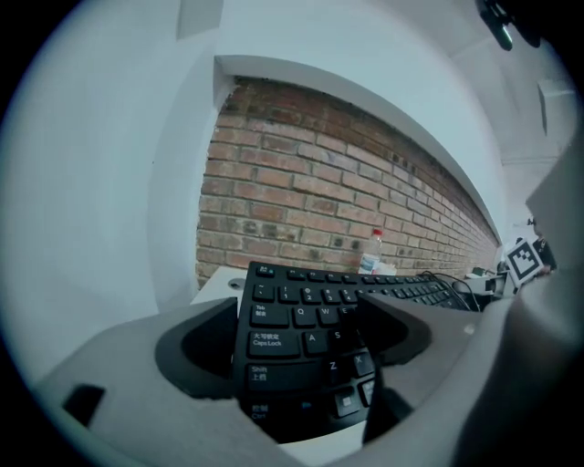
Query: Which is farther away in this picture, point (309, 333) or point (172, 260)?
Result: point (172, 260)
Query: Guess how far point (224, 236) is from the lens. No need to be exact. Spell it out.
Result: four hundred twenty-seven millimetres
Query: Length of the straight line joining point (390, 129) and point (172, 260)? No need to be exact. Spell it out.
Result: nine hundred fifty-three millimetres
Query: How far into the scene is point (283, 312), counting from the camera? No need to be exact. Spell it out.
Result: eighty-nine millimetres
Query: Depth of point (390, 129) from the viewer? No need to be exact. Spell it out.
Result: four hundred fifty-seven millimetres
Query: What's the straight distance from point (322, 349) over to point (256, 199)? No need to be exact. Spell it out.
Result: four hundred twenty-four millimetres
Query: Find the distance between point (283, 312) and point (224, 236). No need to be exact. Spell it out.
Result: four hundred eleven millimetres
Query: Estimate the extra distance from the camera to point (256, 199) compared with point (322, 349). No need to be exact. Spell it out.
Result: three hundred fifty-six millimetres
